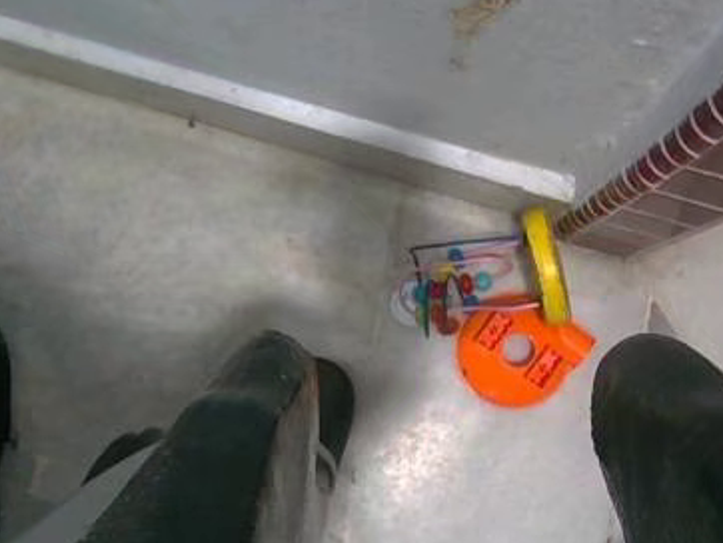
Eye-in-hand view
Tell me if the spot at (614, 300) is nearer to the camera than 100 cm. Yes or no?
Yes.
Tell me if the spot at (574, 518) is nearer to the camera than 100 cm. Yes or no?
Yes.
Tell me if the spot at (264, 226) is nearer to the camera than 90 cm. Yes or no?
Yes.
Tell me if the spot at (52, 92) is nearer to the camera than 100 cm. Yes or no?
Yes.
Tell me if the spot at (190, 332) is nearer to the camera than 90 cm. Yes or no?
Yes.
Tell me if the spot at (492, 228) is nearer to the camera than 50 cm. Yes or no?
No.
